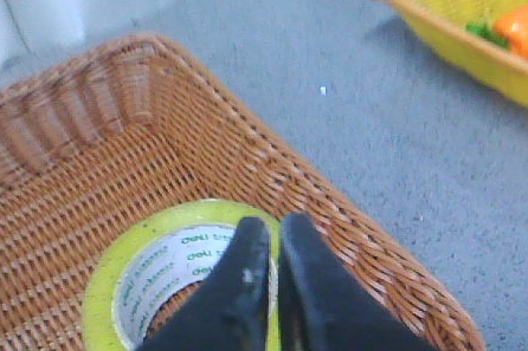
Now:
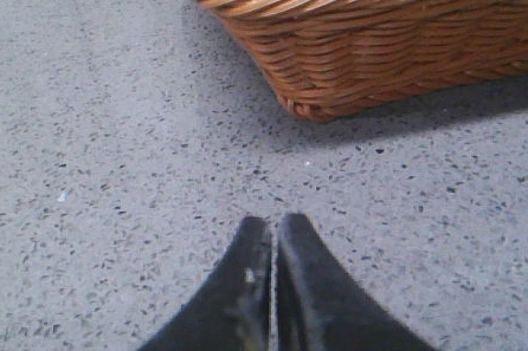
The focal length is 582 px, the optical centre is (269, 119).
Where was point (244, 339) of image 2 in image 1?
on the gripper
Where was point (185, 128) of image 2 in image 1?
out of view
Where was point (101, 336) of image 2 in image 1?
out of view
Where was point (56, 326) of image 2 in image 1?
out of view
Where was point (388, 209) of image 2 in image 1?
out of view
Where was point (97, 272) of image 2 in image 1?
out of view
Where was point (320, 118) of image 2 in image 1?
out of view
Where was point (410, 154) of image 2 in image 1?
out of view
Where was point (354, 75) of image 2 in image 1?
out of view
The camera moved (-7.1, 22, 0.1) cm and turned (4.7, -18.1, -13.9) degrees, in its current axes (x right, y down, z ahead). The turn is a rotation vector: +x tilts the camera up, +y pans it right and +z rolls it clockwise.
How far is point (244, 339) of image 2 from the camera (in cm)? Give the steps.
Match in image 1: it moves with the camera, so can't triangulate
Estimated depth ≈ 6.8 cm
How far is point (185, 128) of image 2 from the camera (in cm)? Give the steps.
Match in image 1: out of view, so can't triangulate
Estimated depth ≈ 23.4 cm
